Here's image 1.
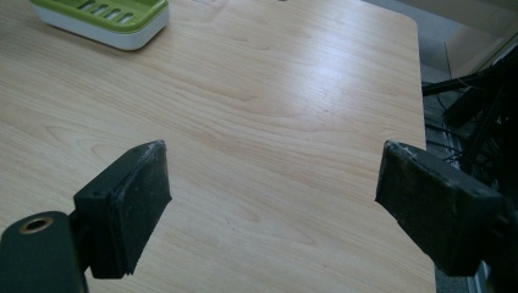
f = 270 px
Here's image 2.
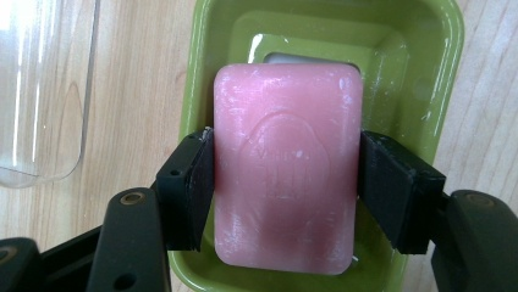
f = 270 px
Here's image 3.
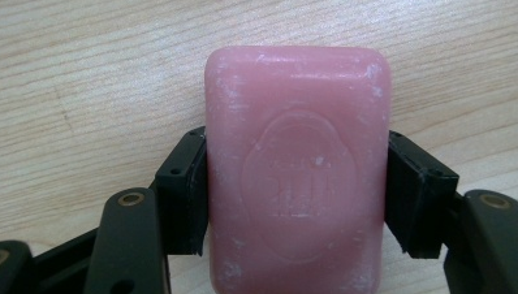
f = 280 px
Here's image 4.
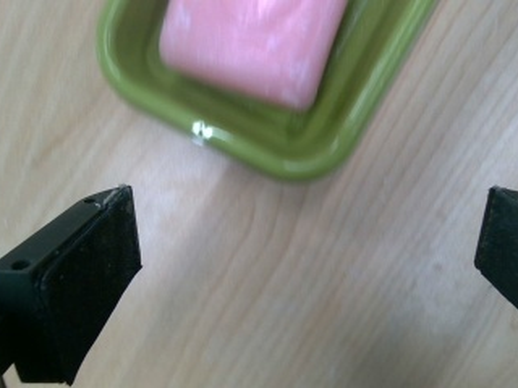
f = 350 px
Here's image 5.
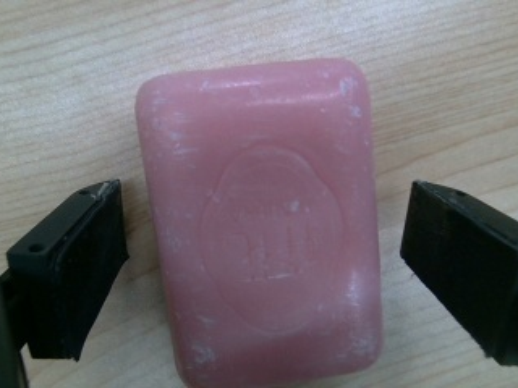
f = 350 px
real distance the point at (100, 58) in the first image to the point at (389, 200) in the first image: 13 inches
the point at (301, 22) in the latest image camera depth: 4 inches
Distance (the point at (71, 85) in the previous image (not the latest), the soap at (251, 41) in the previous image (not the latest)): 4 inches
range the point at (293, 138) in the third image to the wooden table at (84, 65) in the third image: 3 inches
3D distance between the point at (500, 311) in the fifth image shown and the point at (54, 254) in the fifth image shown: 3 inches
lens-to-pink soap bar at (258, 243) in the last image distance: 3 inches
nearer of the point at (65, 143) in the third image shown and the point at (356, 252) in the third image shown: the point at (356, 252) in the third image shown
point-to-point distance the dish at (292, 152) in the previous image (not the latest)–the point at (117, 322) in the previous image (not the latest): 5 inches
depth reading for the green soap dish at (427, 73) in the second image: 4 inches
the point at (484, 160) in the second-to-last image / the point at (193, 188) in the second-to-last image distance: 5 inches
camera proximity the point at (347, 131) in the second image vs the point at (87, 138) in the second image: the point at (347, 131) in the second image
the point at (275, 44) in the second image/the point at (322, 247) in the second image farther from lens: the point at (275, 44) in the second image
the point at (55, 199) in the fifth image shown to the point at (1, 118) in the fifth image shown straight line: 1 inch
